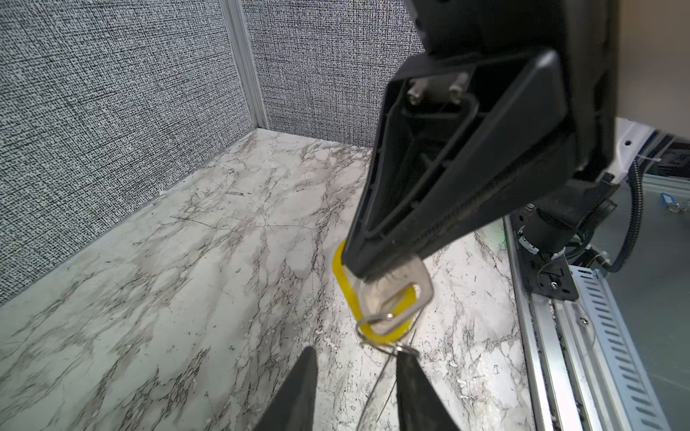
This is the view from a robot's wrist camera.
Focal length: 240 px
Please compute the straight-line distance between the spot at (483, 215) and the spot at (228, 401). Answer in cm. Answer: 32 centimetres
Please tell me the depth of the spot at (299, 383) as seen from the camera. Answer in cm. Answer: 7 centimetres
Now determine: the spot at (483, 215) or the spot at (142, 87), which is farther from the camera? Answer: the spot at (142, 87)
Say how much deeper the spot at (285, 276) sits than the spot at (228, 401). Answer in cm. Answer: 11 centimetres
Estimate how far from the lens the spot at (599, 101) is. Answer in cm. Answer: 8 centimetres
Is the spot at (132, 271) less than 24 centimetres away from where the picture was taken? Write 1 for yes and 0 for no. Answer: 0
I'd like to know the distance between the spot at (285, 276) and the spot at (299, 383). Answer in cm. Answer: 33 centimetres
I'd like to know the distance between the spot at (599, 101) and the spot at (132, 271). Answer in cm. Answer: 55 centimetres
